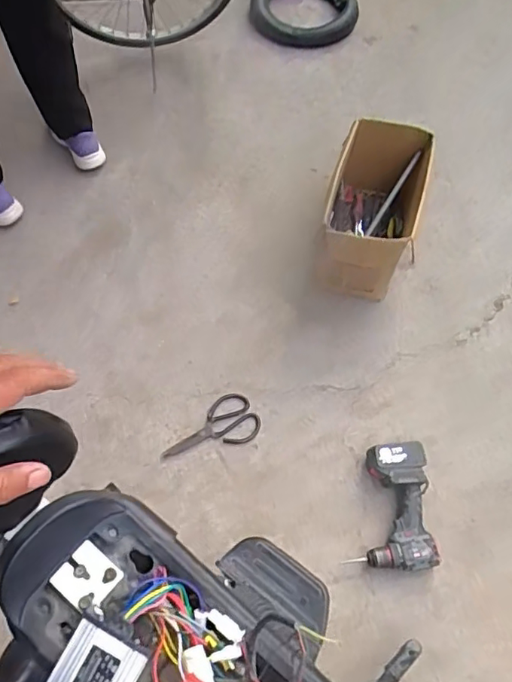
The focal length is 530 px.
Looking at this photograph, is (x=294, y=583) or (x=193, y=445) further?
(x=193, y=445)

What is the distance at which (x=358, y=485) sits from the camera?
113.3 centimetres

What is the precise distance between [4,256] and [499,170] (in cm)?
136.7

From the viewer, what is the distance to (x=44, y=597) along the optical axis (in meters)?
0.51

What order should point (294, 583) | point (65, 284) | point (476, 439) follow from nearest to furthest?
point (294, 583) → point (476, 439) → point (65, 284)

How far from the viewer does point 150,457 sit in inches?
45.00

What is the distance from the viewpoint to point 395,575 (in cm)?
104.3

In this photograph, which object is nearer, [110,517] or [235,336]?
[110,517]

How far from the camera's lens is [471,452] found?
3.874 feet

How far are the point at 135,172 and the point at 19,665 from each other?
1.12 m

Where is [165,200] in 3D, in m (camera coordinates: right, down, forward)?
(-0.243, -0.376, 1.425)

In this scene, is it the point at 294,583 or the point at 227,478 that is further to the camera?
the point at 227,478

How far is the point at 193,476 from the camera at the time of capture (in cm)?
112.7

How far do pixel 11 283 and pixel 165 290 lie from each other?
0.39 meters

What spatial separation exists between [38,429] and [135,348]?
88.5 cm

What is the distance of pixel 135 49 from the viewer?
1688 mm

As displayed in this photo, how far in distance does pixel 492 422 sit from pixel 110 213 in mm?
1087

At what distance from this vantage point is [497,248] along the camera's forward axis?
55.27 inches

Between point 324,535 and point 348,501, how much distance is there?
0.279ft

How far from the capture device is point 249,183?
1502 mm

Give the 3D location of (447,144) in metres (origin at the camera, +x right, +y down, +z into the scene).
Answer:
(0.568, -0.584, 1.580)

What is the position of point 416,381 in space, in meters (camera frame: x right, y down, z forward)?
(0.375, 0.095, 1.250)

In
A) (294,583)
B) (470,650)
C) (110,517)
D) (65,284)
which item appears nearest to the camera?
(110,517)
